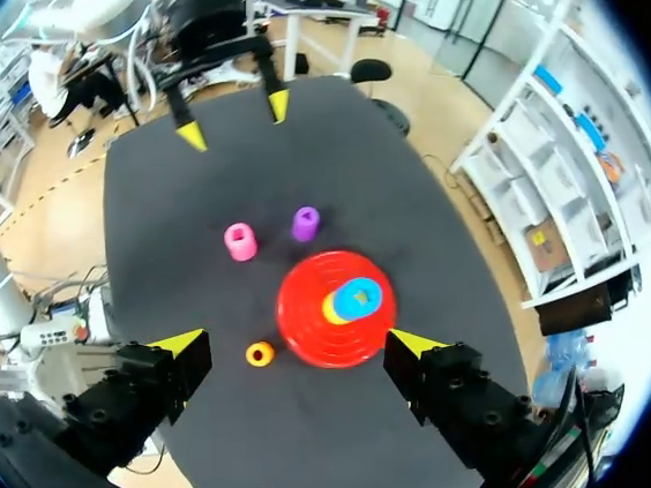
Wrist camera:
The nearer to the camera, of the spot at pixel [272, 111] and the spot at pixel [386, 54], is the spot at pixel [272, 111].
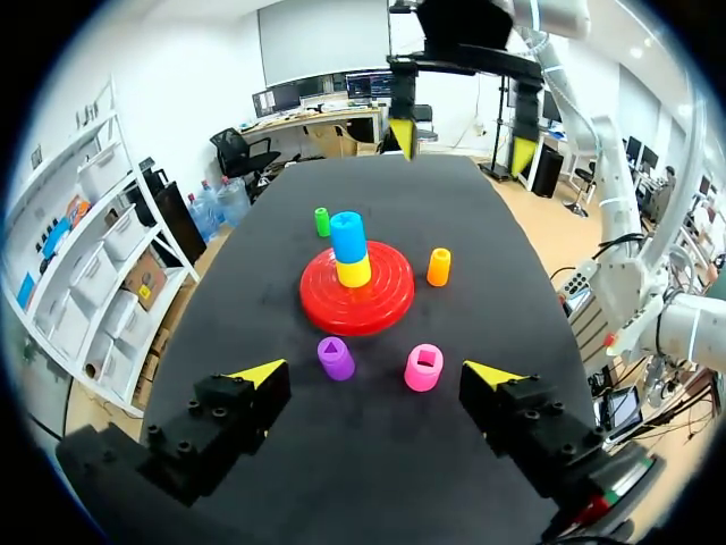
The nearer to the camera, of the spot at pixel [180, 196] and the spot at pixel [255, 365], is the spot at pixel [255, 365].
